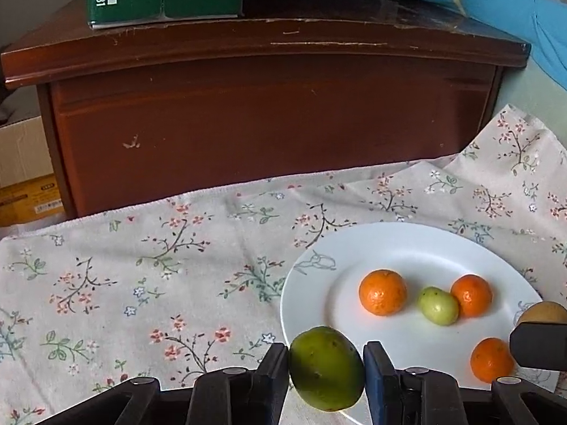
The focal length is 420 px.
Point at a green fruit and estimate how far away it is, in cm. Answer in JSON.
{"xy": [326, 368], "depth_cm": 13.9}
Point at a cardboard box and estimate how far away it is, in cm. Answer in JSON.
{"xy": [12, 177], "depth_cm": 37.8}
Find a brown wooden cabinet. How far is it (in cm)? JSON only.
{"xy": [272, 110], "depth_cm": 34.7}
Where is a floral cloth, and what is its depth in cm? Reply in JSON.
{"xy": [102, 291], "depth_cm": 28.4}
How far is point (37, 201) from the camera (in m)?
0.428
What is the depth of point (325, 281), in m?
0.303
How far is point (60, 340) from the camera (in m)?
0.245
